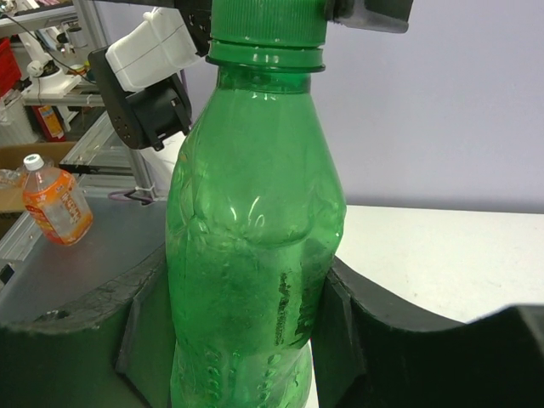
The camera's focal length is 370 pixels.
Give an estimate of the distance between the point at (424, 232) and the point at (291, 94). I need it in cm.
75.2 centimetres.
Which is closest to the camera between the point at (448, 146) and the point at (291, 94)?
The point at (291, 94).
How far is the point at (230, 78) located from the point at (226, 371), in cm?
8.8 centimetres.
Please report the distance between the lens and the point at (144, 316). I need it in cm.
9.0 centimetres.
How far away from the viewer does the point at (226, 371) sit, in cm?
11.5 centimetres.
